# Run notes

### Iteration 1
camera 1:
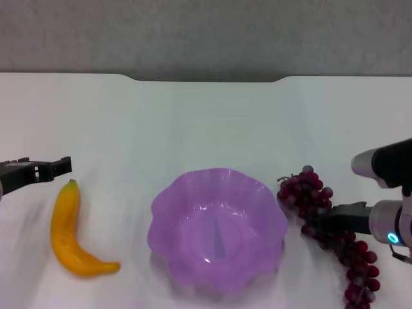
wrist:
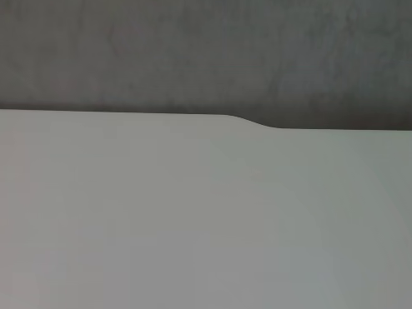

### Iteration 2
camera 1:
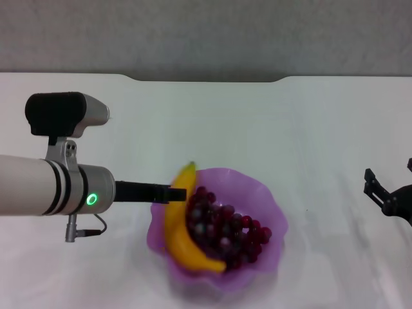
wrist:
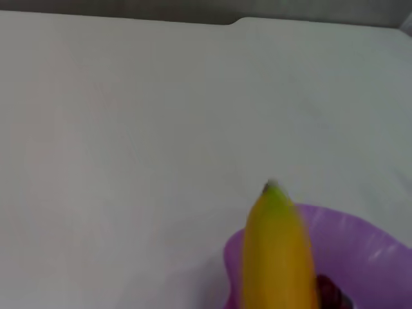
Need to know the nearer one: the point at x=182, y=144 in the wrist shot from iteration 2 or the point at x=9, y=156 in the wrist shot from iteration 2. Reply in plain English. In the depth comparison of the point at x=182, y=144 in the wrist shot from iteration 2 and the point at x=9, y=156 in the wrist shot from iteration 2, the closer one is the point at x=9, y=156 in the wrist shot from iteration 2.
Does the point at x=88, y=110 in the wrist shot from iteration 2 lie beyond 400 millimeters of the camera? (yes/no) no
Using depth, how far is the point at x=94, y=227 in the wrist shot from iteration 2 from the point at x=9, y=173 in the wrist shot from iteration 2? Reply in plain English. The actual distance between the point at x=94, y=227 in the wrist shot from iteration 2 and the point at x=9, y=173 in the wrist shot from iteration 2 is close to 69 millimeters.
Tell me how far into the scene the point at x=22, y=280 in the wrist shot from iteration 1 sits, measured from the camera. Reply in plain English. From the lens, the point at x=22, y=280 in the wrist shot from iteration 1 is about 330 millimeters away.
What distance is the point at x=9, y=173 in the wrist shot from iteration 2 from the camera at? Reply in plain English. The estimated depth of the point at x=9, y=173 in the wrist shot from iteration 2 from the camera is 272 millimeters.
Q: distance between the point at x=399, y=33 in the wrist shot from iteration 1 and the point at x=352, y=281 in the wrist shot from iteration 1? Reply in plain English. From the point at x=399, y=33 in the wrist shot from iteration 1 to the point at x=352, y=281 in the wrist shot from iteration 1 it is 263 millimeters.
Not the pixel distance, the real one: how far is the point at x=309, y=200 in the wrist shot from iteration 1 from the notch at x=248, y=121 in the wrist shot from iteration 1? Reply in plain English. The actual distance between the point at x=309, y=200 in the wrist shot from iteration 1 and the notch at x=248, y=121 in the wrist shot from iteration 1 is close to 122 millimeters.
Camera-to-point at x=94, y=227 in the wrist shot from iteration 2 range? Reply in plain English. The estimated depth of the point at x=94, y=227 in the wrist shot from iteration 2 from the camera is 270 millimeters.
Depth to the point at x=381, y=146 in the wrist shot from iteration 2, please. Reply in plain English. Seen from the camera, the point at x=381, y=146 in the wrist shot from iteration 2 lies at a depth of 459 millimeters.
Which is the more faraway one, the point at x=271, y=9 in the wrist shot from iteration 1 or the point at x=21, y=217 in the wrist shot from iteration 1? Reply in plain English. Between the point at x=271, y=9 in the wrist shot from iteration 1 and the point at x=21, y=217 in the wrist shot from iteration 1, the greater distance from the camera belongs to the point at x=271, y=9 in the wrist shot from iteration 1.
